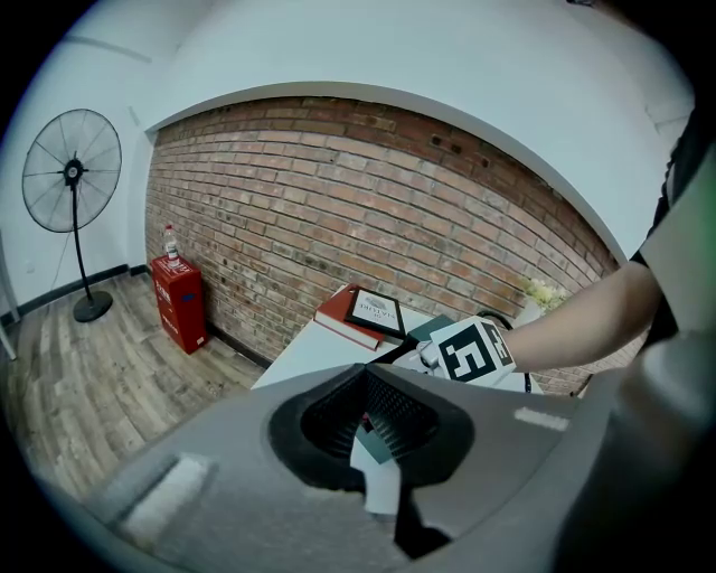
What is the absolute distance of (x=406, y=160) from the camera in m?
0.51

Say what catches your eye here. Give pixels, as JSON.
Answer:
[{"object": "wooden floor", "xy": [79, 381]}, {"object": "standing fan", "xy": [73, 174]}, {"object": "red cabinet", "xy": [179, 300]}]

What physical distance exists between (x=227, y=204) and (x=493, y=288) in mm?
1295

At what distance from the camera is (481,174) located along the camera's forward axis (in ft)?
1.54

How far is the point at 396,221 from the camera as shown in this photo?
583 millimetres

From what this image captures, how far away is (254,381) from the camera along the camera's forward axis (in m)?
0.87

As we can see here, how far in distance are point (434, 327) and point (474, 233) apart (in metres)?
0.39

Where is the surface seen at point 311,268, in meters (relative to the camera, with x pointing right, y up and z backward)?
(-0.205, 0.066, -0.698)

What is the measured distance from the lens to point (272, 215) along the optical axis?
0.66m

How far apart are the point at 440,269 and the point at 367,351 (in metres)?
0.42

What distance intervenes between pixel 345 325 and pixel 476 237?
55.7 cm

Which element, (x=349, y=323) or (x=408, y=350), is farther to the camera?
(x=349, y=323)

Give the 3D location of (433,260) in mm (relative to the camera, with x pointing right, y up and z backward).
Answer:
(274, 88, -598)

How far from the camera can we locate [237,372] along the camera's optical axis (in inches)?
34.22

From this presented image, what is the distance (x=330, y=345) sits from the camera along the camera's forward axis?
1.162 feet

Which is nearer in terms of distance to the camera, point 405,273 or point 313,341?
point 313,341

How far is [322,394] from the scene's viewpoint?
67mm
